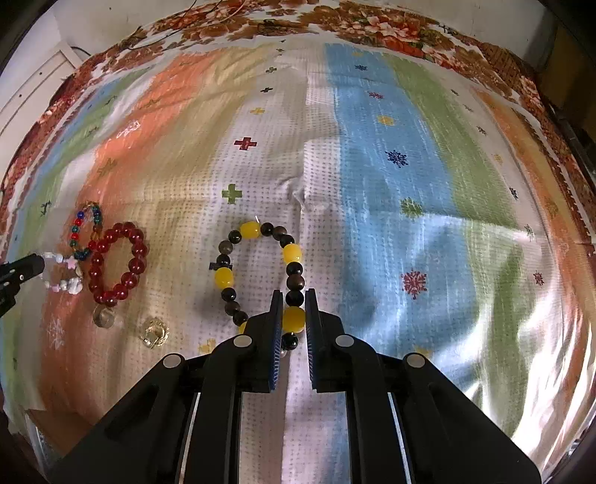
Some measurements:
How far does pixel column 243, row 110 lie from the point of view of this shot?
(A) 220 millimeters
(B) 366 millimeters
A
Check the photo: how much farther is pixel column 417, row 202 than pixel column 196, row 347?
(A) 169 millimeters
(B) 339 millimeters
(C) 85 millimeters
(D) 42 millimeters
D
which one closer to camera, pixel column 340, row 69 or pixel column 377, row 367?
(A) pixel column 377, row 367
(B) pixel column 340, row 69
A
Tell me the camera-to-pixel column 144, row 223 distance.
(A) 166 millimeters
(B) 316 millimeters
A
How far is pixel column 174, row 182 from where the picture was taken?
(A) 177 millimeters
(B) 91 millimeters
A
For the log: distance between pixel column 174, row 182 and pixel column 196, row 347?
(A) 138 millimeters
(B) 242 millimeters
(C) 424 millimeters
A
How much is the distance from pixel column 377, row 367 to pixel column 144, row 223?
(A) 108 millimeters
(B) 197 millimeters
B
